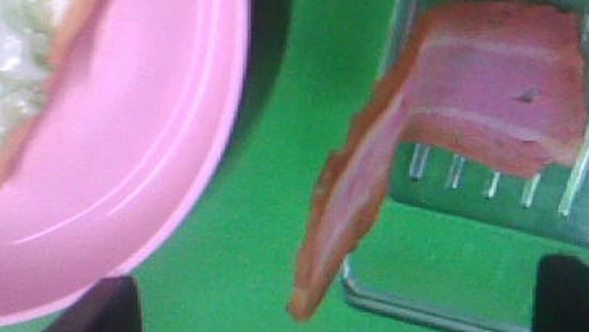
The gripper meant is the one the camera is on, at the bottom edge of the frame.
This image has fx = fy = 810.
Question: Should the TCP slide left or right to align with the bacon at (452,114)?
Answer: right

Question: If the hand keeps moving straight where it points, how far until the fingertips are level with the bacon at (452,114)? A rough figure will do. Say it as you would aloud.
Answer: four inches

